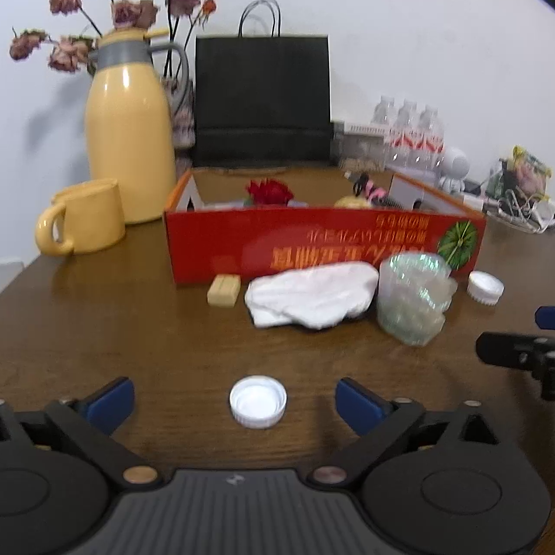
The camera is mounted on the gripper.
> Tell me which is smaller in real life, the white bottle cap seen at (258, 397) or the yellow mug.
The white bottle cap.
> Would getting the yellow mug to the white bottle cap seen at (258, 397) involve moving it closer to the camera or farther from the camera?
Closer.
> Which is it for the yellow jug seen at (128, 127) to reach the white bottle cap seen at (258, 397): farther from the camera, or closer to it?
Closer.
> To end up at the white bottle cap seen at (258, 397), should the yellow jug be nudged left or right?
Right.
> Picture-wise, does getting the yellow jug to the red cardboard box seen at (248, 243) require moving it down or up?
Down.
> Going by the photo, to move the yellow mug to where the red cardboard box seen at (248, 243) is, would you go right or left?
Right.
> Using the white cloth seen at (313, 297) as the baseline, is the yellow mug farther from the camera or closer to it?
Farther.
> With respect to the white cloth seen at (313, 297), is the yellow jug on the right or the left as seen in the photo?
Left.
